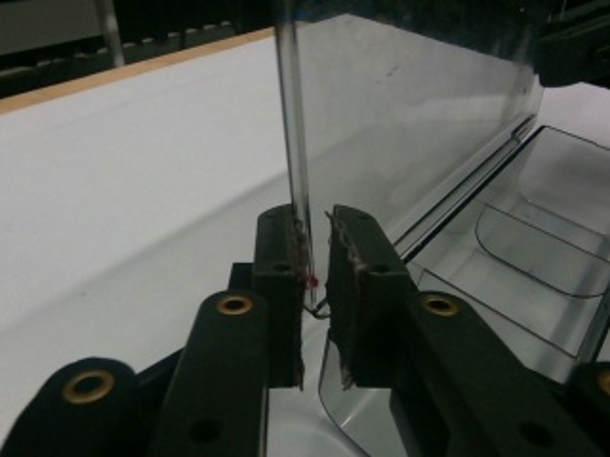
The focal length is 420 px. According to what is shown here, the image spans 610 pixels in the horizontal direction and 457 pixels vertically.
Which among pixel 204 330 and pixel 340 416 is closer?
pixel 204 330

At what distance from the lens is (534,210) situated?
9.49 inches

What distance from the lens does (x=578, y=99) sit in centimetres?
37.3

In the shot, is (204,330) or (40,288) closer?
(204,330)

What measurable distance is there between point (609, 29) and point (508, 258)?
0.10 metres

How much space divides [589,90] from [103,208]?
423 mm

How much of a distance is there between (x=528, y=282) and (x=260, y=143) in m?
0.17

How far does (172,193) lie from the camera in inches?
9.00

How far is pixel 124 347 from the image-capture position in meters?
0.15

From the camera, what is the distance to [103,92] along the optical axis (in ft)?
1.04

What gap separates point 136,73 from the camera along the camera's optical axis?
1.180ft

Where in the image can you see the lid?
[414, 105]

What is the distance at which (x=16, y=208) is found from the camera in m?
0.21

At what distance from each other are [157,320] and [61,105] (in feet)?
0.73

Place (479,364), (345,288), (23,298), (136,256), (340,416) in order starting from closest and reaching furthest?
(479,364), (345,288), (340,416), (23,298), (136,256)

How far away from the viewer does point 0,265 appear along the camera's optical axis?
0.586 ft

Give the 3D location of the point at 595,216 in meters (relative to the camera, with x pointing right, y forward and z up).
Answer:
(0.159, 0.239, 0.007)

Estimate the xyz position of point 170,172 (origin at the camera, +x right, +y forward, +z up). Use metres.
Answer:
(-0.081, 0.244, 0.034)
